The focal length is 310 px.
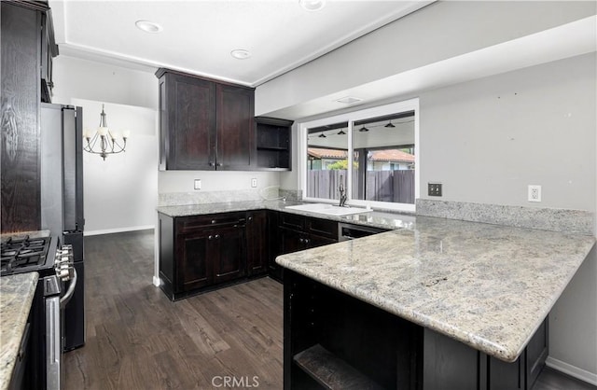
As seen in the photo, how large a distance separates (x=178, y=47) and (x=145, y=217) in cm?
546

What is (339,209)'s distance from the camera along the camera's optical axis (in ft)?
10.9

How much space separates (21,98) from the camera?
190 centimetres

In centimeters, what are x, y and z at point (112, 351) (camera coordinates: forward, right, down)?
(220, -133, 112)

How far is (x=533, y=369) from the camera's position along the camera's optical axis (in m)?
1.71

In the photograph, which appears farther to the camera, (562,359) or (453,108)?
(453,108)

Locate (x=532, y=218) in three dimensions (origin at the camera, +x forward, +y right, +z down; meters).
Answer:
(2.08, 1.58, 0.16)

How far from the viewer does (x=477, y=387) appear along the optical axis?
1.11 meters

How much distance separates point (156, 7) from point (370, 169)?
2.45 meters

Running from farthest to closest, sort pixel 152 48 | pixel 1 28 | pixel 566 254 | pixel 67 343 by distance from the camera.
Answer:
pixel 152 48, pixel 67 343, pixel 1 28, pixel 566 254

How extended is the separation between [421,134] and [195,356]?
2531 mm

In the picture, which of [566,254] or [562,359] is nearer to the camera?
[566,254]

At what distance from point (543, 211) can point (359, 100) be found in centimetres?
175

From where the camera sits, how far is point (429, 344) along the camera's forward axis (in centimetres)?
92

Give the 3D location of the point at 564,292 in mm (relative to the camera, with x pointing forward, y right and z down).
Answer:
(1971, 1700, 622)

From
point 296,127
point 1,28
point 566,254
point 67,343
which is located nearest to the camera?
point 566,254

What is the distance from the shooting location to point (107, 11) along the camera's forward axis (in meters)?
2.15

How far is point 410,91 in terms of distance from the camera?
2711mm

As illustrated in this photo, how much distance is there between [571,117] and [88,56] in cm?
386

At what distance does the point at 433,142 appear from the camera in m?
2.66

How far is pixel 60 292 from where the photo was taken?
133 centimetres

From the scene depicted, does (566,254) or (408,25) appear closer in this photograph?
(566,254)

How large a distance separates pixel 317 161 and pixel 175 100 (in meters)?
1.86
